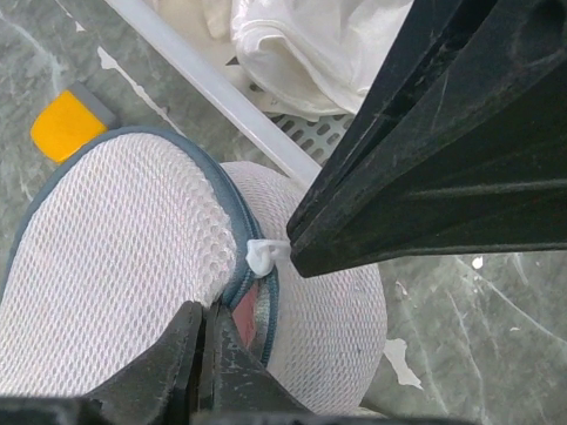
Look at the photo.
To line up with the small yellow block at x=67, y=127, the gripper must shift left.
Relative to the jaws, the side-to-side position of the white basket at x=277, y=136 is 0.03 m right.
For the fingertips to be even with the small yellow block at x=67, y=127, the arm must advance 0.20 m.
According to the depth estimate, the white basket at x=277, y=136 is 0.24 m from the camera.
